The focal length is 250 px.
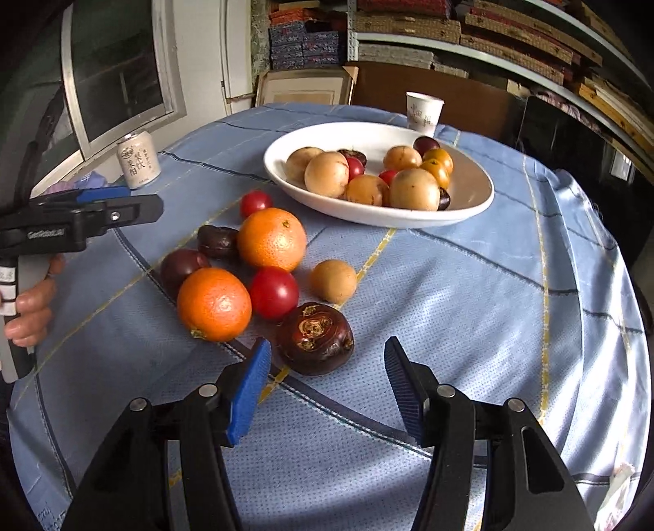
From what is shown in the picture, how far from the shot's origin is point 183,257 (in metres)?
0.149

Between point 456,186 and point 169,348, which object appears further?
point 456,186

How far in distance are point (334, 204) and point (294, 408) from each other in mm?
139

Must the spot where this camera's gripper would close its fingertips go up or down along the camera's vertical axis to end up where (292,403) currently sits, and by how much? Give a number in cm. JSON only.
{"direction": "down", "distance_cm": 3.1}

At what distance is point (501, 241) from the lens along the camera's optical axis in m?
0.212

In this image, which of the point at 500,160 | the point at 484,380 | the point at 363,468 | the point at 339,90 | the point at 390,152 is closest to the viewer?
the point at 363,468

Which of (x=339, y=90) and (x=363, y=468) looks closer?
(x=363, y=468)

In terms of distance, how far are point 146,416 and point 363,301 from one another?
14.3 cm

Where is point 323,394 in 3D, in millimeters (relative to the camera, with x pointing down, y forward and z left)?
(64, 128, 3)

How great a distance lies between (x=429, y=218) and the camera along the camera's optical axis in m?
0.170

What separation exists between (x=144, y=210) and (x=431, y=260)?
215 millimetres

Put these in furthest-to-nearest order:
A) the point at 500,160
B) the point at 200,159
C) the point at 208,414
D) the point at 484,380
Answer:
the point at 500,160 > the point at 200,159 > the point at 484,380 > the point at 208,414

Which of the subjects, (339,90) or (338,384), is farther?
(339,90)

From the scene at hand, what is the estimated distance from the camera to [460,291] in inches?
6.80

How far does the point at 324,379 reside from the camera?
0.134m

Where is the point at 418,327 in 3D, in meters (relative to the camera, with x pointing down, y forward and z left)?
(0.032, 0.154, -0.058)

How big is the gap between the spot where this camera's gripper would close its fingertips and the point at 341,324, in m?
0.015

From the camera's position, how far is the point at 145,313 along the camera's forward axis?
0.157m

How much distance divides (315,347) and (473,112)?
4.268 feet

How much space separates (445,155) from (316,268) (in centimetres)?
21.5

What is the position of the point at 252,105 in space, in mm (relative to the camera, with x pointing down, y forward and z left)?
(-1170, 1349, 516)

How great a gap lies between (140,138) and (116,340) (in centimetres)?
31.4

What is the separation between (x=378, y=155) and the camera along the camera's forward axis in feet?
1.041

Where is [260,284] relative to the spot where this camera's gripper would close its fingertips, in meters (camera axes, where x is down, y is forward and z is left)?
(-0.033, 0.012, 0.040)

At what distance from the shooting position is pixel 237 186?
0.897 feet

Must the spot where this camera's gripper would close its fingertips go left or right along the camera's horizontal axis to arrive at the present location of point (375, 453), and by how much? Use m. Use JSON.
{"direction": "right", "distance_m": 0.022}

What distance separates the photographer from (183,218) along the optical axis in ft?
0.775
